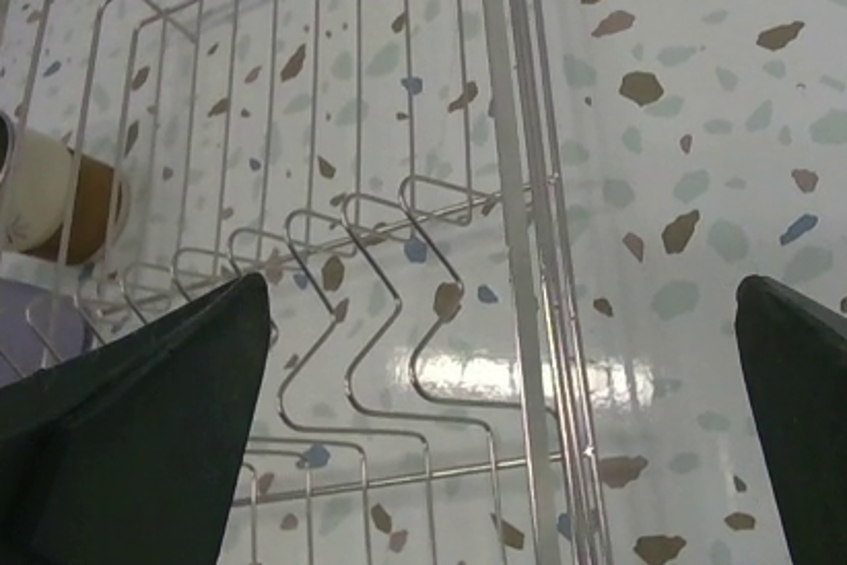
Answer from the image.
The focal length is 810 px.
[request] If the cup swapped spots with whatever lies at the centre of the frame, would the cup head left or right?
[A] right
[B] left
[reply] A
[request] Holding the cup still, which way must the gripper be shifted, left or right as the camera sees it, to end up at the cup?
[A] right
[B] left
[reply] B
